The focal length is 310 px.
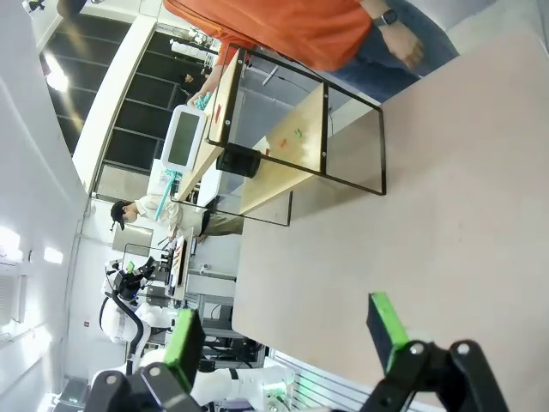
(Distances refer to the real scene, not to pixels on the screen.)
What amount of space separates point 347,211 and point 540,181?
43.4cm

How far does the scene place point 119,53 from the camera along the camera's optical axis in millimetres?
5101

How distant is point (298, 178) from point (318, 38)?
39.0cm

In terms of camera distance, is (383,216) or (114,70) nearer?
(383,216)

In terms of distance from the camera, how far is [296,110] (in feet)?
2.155

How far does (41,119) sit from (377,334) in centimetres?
328.0

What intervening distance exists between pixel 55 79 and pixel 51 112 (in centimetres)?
299.3

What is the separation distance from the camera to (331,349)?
62.4cm

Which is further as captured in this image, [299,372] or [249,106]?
[249,106]

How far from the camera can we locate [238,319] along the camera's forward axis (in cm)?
113.4

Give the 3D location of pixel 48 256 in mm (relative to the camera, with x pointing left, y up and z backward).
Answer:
(3144, -610, -3427)

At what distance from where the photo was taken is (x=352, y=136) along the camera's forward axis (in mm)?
727

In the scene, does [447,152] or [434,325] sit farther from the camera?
[447,152]

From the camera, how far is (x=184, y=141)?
0.608m

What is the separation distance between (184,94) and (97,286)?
4139 millimetres

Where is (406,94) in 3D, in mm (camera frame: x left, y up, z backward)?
(-274, 245, -572)

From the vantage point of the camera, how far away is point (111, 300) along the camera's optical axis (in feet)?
3.227

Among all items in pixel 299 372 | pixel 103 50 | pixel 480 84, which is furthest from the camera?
pixel 103 50

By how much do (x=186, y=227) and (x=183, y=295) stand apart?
0.590 metres

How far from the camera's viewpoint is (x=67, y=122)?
468.2cm

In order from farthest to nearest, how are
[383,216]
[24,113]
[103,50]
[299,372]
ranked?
[103,50] → [24,113] → [299,372] → [383,216]

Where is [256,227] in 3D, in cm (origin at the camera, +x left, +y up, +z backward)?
(6.8, -5.9, -115.1)

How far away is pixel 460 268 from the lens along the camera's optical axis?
0.399 metres
